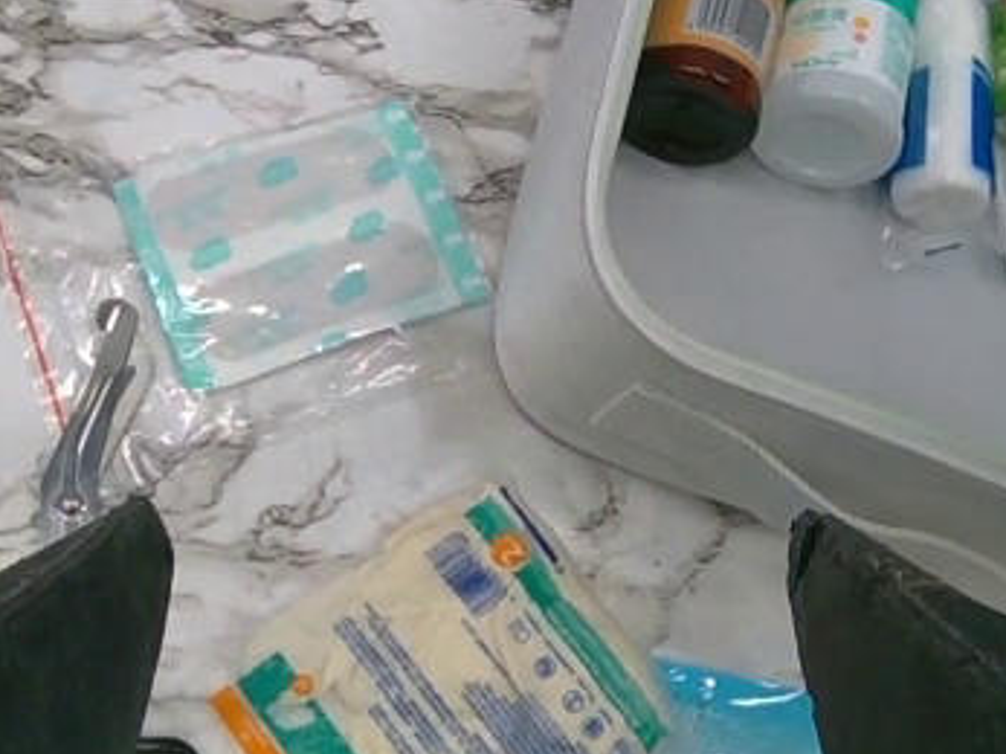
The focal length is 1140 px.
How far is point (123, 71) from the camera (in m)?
0.324
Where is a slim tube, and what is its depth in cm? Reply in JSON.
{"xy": [943, 97], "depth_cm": 35.5}
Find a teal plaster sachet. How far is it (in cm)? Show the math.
Location: (291, 245)
Edges: (150, 289), (445, 191)
Size in pixels = √((445 - 150)² + (289 - 191)²) = 311 px
Real size ≈ 8.9 cm
Distance = focal length · real size / size in pixels = 1140 · 8.9 / 311 = 32.6 cm
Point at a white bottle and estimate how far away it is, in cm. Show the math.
Location: (845, 27)
Edges: (785, 18), (915, 48)
Size in pixels = √((915 - 785)² + (48 - 18)²) = 133 px
Real size ≈ 4.0 cm
Distance = focal length · real size / size in pixels = 1140 · 4.0 / 133 = 34.3 cm
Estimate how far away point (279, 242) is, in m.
0.317
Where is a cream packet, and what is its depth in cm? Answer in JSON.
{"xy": [436, 720], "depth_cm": 28.8}
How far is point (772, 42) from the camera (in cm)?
33.5
